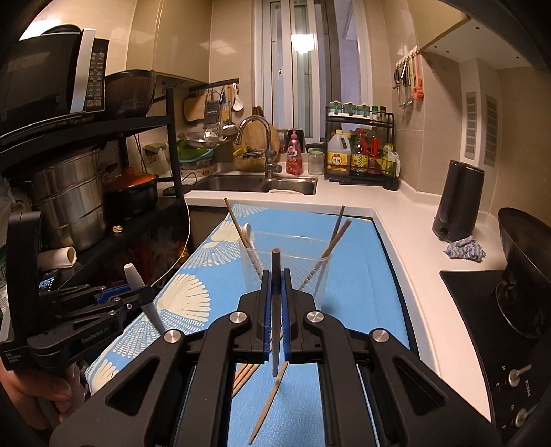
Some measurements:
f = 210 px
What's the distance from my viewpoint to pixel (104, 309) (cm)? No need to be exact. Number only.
11
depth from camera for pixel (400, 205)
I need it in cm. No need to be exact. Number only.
76
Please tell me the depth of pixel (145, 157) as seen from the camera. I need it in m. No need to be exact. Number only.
0.99
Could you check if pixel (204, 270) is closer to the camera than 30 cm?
no
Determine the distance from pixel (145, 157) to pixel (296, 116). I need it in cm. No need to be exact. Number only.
99
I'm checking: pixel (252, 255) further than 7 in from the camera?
yes
